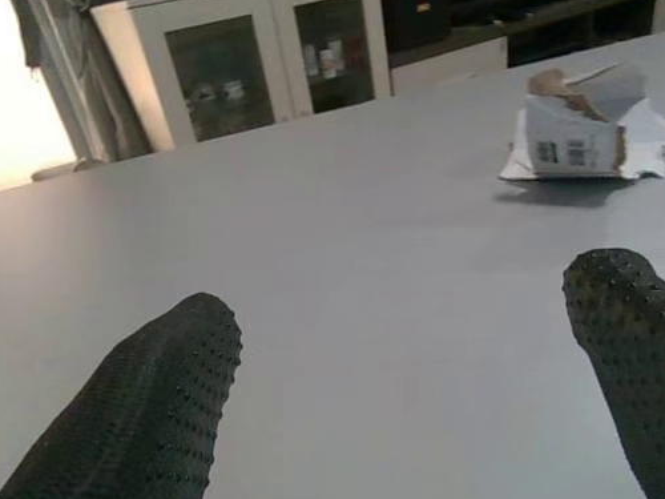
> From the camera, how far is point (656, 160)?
About 40.0 centimetres.
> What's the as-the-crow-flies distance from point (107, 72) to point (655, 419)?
About 162.2 centimetres.
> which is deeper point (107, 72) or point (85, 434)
Point (107, 72).
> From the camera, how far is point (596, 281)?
About 8.9 centimetres.
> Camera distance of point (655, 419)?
About 7.2 centimetres.
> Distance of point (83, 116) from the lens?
About 156.8 centimetres.
